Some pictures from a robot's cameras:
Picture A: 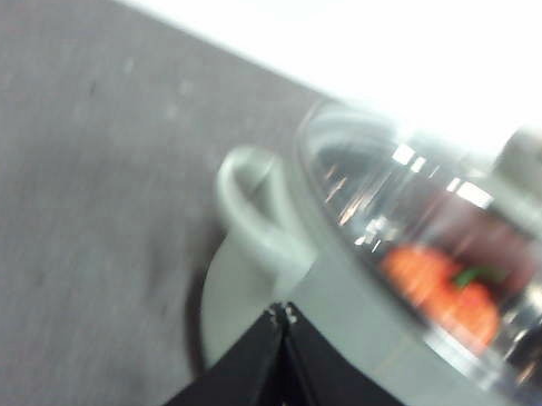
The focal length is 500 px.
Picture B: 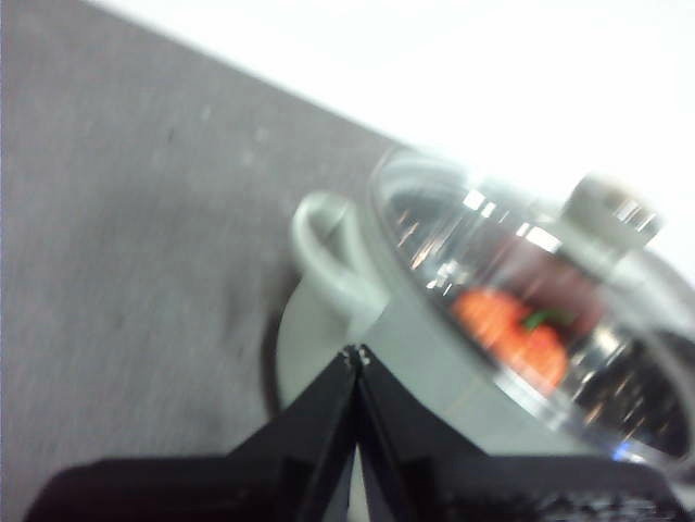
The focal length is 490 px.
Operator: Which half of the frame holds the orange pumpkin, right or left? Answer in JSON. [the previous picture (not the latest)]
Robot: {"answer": "right"}
